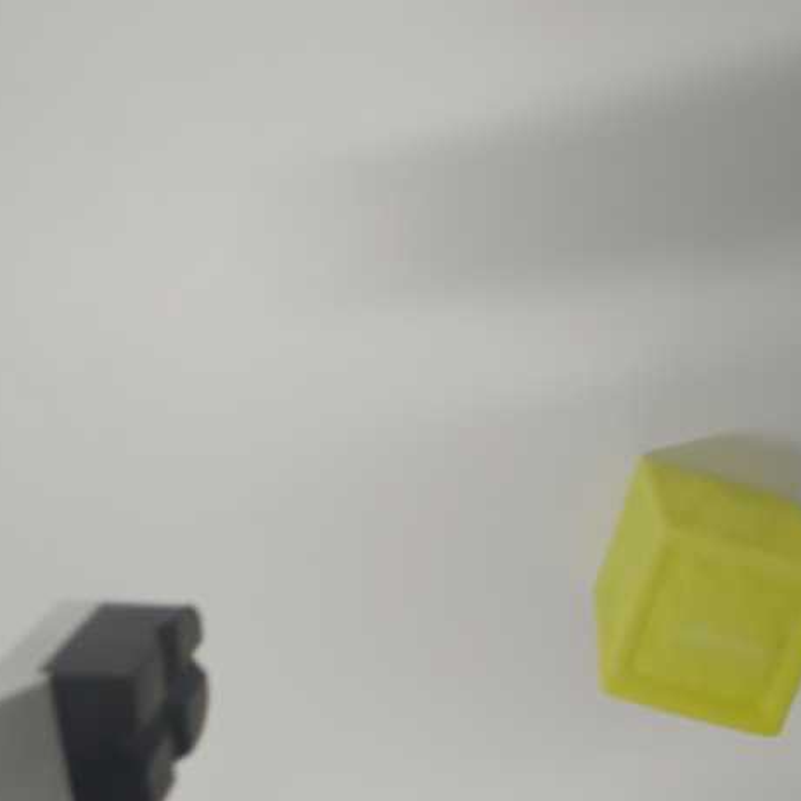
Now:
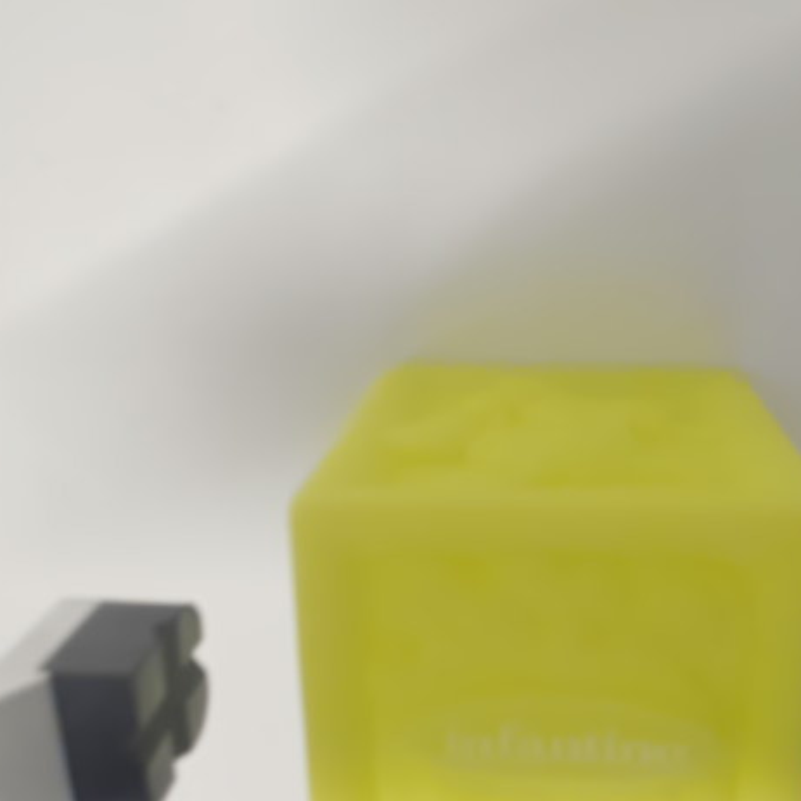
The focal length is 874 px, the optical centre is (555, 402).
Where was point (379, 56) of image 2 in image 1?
[689, 328]
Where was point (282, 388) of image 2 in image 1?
[589, 452]
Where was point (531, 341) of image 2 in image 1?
[710, 463]
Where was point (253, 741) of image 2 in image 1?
[504, 613]
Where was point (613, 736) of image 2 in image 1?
[738, 641]
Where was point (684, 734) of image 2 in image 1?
[763, 647]
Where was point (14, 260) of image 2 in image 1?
[491, 364]
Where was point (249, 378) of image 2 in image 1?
[576, 444]
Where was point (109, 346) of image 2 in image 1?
[518, 413]
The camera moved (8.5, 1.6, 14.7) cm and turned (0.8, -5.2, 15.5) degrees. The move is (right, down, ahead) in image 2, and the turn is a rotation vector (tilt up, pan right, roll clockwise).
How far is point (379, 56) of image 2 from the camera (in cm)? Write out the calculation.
Same point in image 1: (689, 328)
Lens distortion: small
Corrected for the turn = (689, 328) rotated by (-0.8, 5.2, -15.5) degrees = (747, 295)
Parallax in x = 747 - 379 = 368 px
Pixels from centre = 747 - 555 = 192 px
Depth = (focal length * move right - pixels from centre * move ahead) / parallax = (874 * 8.5 - 192 * 14.7) / 368 = (7429 - 2822.4) / 368 = 4606.6 / 368 = 12.5 cm
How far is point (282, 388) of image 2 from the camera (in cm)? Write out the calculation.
Same point in image 1: (589, 452)
Lens distortion: small
Corrected for the turn = (589, 452) rotated by (-0.8, 5.2, -15.5) degrees = (682, 443)
Parallax in x = 682 - 282 = 400 px
Pixels from centre = 682 - 555 = 127 px
Depth = (focal length * move right - pixels from centre * move ahead) / parallax = (874 * 8.5 - 127 * 14.7) / 400 = (7429 - 1866.9) / 400 = 5562.1 / 400 = 13.9 cm
